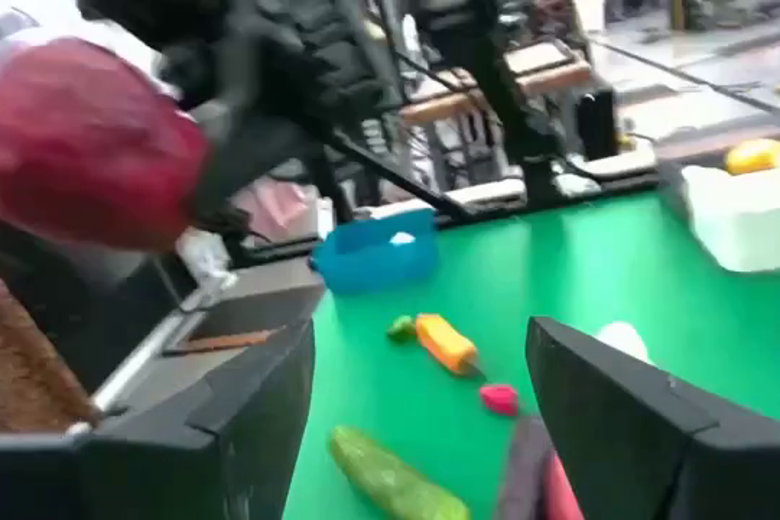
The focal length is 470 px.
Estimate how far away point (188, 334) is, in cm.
276.0
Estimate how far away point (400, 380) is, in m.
0.526
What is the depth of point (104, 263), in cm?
250.5
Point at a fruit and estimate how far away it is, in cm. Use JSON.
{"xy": [74, 152], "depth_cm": 15.0}
